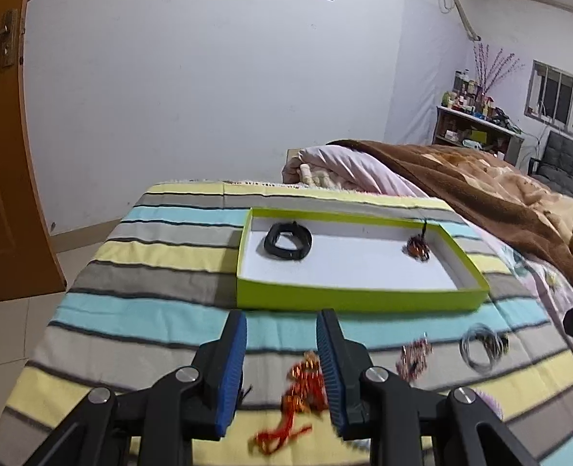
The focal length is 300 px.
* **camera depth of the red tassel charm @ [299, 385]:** 19.9cm
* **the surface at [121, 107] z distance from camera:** 99.6cm
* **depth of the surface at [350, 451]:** 15.7cm
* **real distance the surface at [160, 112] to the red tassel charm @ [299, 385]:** 121.9cm
